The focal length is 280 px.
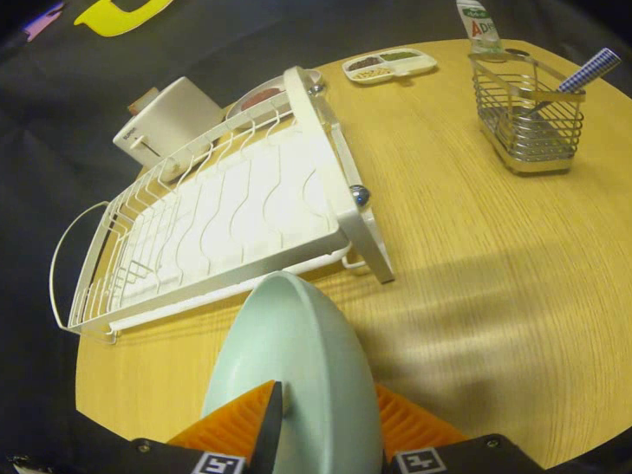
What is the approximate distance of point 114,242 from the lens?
520 mm

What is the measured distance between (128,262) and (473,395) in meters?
0.499

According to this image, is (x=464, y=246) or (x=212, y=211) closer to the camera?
(x=464, y=246)

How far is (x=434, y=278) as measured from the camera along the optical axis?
0.184 meters

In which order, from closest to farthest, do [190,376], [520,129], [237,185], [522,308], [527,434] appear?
[527,434] < [522,308] < [520,129] < [190,376] < [237,185]

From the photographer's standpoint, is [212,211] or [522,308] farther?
[212,211]

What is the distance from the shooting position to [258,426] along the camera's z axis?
0.083 m

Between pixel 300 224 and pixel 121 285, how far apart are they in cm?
33.0

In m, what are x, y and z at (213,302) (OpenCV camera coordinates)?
(-0.102, 0.073, 0.262)

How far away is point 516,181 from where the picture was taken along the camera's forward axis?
0.645 feet

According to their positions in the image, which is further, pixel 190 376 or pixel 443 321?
pixel 190 376

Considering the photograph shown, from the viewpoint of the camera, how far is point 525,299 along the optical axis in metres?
0.143

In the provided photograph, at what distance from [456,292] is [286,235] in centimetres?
16.6

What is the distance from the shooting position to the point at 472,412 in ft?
0.380

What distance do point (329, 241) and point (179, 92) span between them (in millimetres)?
514

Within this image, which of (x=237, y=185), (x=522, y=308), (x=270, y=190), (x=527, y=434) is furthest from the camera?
(x=237, y=185)

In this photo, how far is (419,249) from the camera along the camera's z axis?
20.3cm

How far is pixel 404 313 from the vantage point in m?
0.179

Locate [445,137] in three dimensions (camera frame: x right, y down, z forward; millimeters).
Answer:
(135, -126, 264)

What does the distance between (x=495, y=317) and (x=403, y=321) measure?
0.206 ft

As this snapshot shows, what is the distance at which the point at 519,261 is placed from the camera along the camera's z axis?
16.0cm

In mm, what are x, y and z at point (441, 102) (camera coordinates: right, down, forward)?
(161, -209, 308)

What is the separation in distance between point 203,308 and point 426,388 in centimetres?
22.3
